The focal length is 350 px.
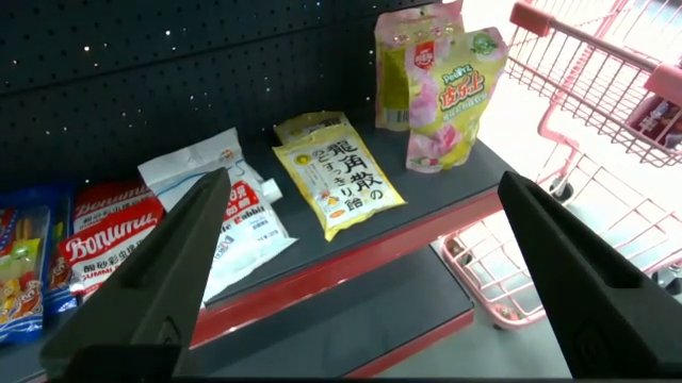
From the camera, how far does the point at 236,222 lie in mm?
447

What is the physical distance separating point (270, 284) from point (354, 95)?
0.389 metres

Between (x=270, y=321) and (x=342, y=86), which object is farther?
(x=270, y=321)

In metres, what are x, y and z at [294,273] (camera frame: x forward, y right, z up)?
(0.446, -0.056, -0.096)

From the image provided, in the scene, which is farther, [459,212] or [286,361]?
[286,361]

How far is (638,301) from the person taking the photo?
7.5cm

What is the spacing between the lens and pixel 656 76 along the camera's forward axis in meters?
0.387

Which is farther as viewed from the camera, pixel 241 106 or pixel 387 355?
pixel 387 355

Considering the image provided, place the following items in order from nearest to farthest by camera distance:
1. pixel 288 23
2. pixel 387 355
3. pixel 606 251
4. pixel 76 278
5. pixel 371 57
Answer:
pixel 606 251, pixel 76 278, pixel 288 23, pixel 371 57, pixel 387 355

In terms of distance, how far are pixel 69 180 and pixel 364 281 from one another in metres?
0.614

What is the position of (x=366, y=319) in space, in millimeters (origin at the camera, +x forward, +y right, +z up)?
(790, 62, -273)

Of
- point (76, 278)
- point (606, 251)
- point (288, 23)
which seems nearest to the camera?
point (606, 251)

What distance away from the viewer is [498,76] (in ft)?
1.668

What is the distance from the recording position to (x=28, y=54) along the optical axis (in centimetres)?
40.6

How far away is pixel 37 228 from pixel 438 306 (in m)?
0.750

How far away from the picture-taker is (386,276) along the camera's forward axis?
0.856 meters

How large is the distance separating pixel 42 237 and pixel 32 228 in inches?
0.93

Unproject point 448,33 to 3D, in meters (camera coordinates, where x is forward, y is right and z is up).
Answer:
(0.555, 0.175, 0.266)

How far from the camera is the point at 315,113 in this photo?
25.11 inches

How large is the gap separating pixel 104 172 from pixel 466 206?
0.561 metres

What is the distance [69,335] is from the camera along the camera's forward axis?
0.217 ft

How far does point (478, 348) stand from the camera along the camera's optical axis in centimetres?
87.4

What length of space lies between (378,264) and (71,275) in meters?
0.395
